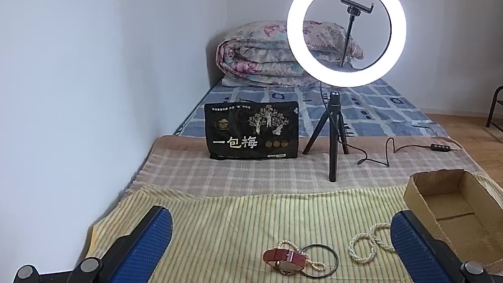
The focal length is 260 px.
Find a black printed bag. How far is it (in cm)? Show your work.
Pixel: (252, 131)
Edge pixels: (205, 131), (299, 129)
Span in the image = sqrt((299 - 205)^2 + (131 - 129)^2) = 94 px
Physical span: about 23.6 cm
Distance from the camera = focal length * physical span / span in the image = 260 * 23.6 / 94 = 65.3 cm
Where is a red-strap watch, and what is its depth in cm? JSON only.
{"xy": [286, 259], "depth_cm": 34.1}
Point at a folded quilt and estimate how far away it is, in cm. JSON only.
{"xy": [261, 57], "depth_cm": 126.6}
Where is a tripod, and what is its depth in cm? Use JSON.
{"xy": [338, 130], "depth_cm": 60.4}
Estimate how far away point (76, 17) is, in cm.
33.5
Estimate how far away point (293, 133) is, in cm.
66.4
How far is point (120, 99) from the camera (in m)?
0.525
